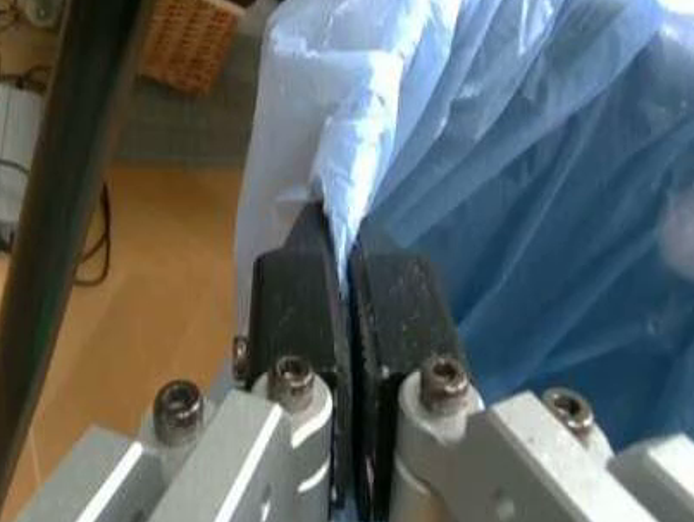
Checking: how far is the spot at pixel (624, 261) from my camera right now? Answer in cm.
24.6
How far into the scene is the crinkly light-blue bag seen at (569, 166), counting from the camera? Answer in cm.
22.3
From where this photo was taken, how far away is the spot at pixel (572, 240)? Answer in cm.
24.6
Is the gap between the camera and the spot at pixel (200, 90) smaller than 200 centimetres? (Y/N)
Y
